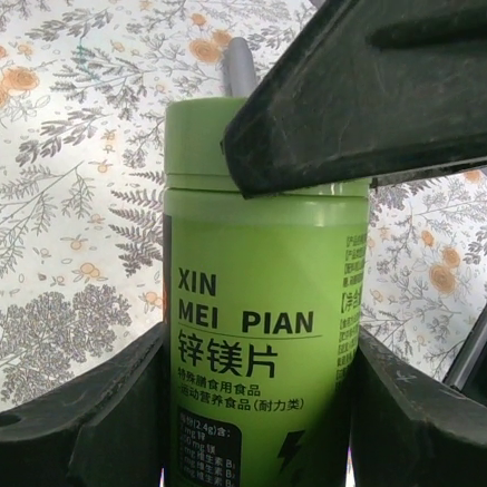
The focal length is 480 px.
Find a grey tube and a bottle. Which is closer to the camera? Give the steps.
Grey tube: at (237, 56), depth ≈ 57.9 cm
Bottle: at (264, 255), depth ≈ 9.6 cm
Compare the depths: 9.6 < 57.9
Closer: bottle
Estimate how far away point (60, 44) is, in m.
0.51
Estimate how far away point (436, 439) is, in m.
0.07
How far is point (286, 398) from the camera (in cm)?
10.3
